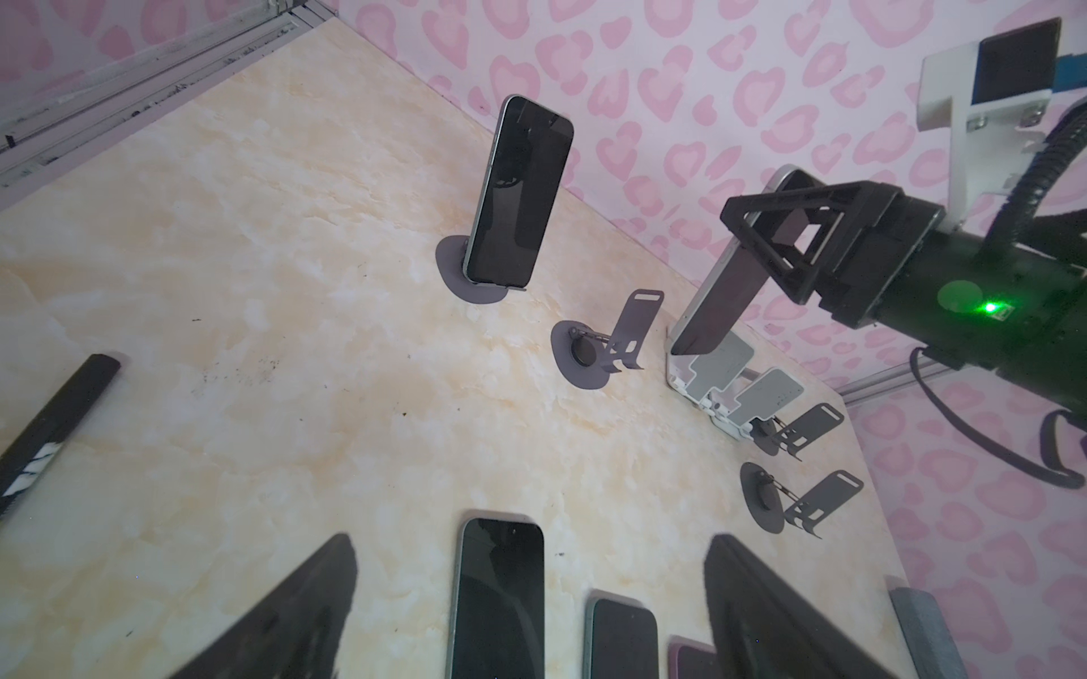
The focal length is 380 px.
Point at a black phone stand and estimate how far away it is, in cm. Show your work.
Pixel: (579, 345)
Edge pixels: (556, 364), (651, 325)
Size in the image = sqrt((651 - 556)**2 + (364 - 325)**2) = 103 px
Actual size ~ 10.8 cm
Depth = focal length * actual size / size in the image = 380 * 10.8 / 103 = 39.8 cm
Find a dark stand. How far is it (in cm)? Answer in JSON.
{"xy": [809, 507], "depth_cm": 45.1}
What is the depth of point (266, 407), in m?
0.26
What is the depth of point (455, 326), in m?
0.37
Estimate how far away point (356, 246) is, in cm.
34.8
